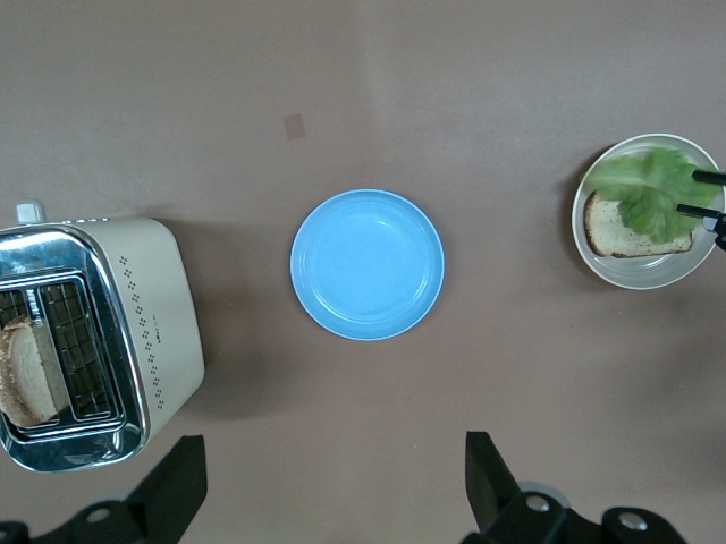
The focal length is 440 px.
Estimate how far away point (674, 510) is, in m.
0.660
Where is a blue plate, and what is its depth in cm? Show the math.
Pixel: (366, 261)
Opposite edges: (333, 332), (401, 197)
Span in pixels = sqrt((401 - 333)^2 + (332 - 197)^2) = 151 px
Physical span: about 19.9 cm
Distance = focal length * physical span / span in pixels = 440 * 19.9 / 151 = 58.0 cm
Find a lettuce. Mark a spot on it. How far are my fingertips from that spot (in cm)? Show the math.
Where the fingertips would meet: pixel (338, 442), depth: about 16.4 cm
Lettuce: pixel (651, 181), depth: about 55.5 cm
Forward = object depth - fingertip depth = 55.5 - 16.4 = 39.1 cm
Right of the fingertips: about 37.4 cm
Down from the fingertips: about -18.3 cm
Total distance = sqrt(forward^2 + right^2 + down^2) = sqrt(39.1^2 + 37.4^2 + (-18.3)^2) = 57.1 cm
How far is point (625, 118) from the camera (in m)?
0.563
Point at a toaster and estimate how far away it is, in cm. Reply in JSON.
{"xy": [99, 283], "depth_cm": 41.3}
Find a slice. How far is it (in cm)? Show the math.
Pixel: (610, 238)
Opposite edges: (584, 218), (667, 253)
Span in pixels = sqrt((667 - 584)^2 + (253 - 218)^2) = 90 px
Physical span: about 12.2 cm
Distance = focal length * physical span / span in pixels = 440 * 12.2 / 90 = 59.6 cm
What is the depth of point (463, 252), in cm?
59.2
